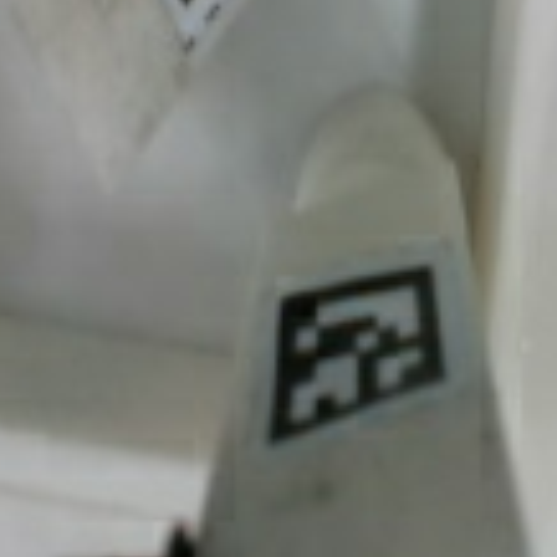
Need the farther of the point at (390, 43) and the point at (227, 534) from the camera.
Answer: point at (390, 43)
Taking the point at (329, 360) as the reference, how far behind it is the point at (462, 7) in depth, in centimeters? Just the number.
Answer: 5.2
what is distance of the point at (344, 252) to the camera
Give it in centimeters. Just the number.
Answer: 11.5
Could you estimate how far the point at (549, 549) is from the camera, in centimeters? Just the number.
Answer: 14.3
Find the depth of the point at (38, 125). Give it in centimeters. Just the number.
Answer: 16.4
